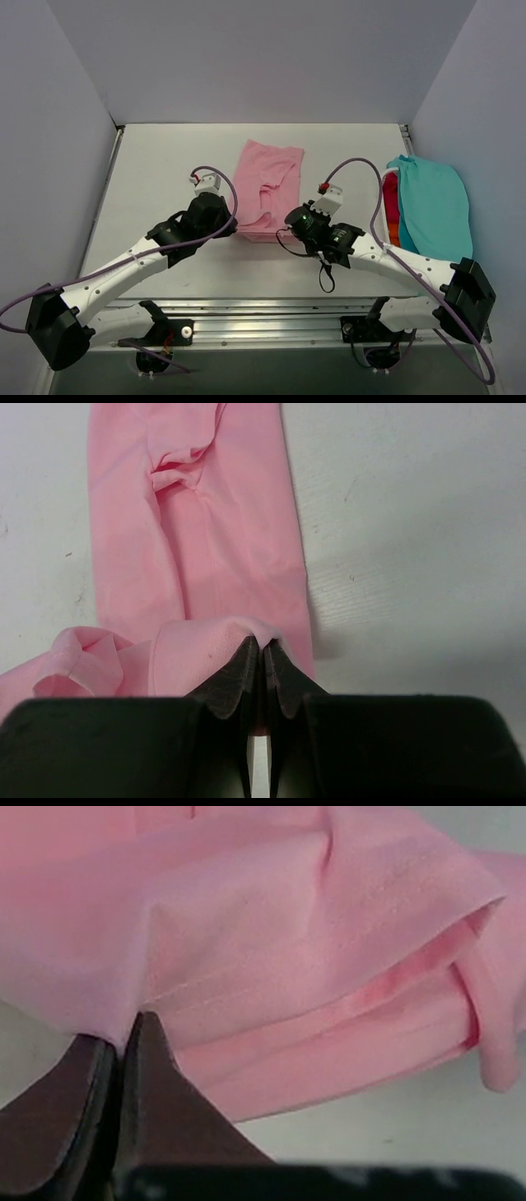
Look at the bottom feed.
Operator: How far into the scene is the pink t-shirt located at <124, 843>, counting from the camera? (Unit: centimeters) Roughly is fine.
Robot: Depth: 30 centimeters.
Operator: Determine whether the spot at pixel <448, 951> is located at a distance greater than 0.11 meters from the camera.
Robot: yes
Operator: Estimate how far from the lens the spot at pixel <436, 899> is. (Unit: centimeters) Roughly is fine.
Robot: The spot at pixel <436, 899> sits about 20 centimeters away.
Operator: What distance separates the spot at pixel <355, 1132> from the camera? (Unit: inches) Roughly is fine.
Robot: Somewhere near 15 inches.
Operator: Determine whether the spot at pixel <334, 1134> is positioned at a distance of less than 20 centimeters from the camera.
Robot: no
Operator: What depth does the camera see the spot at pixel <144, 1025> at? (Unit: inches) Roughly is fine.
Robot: 5 inches or so.
